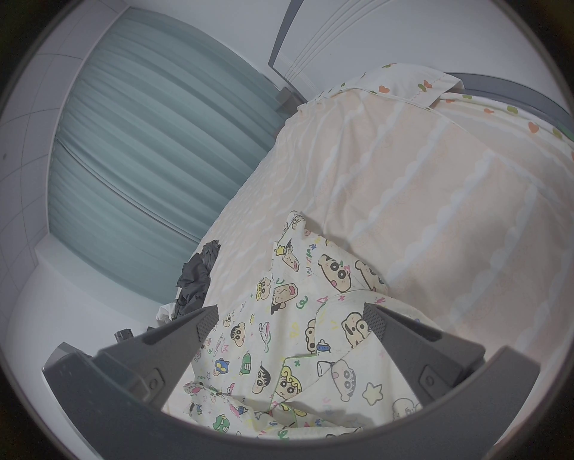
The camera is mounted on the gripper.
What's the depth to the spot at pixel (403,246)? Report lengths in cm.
Estimated at 15.5 centimetres.

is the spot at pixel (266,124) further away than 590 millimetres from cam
yes

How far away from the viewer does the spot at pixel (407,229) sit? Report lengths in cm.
15.8 centimetres.

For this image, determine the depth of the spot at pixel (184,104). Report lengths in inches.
Its depth is about 36.9 inches.

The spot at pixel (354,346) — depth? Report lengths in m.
It's 0.132 metres away.

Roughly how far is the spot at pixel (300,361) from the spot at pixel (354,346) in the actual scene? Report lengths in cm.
Roughly 7.8 centimetres.

